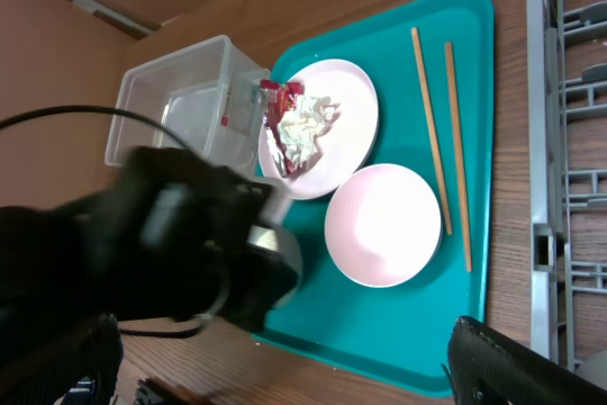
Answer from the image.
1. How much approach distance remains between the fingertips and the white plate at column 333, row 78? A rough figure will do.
419 mm
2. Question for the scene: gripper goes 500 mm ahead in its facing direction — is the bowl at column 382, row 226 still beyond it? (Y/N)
N
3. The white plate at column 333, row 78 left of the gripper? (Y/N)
N
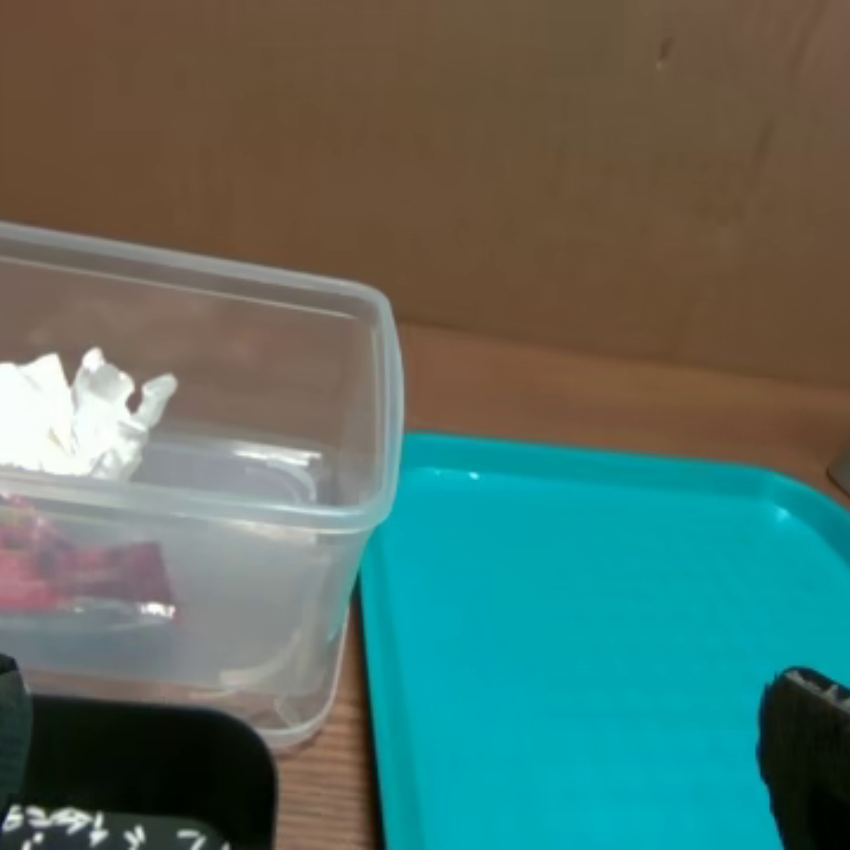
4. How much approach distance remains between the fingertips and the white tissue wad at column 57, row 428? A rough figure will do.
221 mm
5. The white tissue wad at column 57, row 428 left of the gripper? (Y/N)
Y
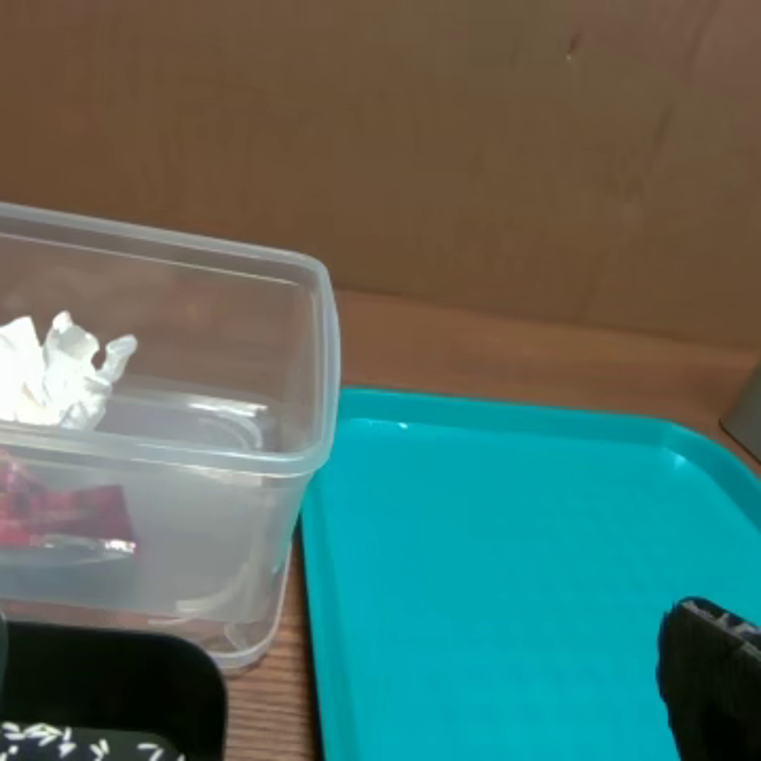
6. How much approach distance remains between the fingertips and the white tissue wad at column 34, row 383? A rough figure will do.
221 mm
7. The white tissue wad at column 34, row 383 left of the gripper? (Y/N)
Y
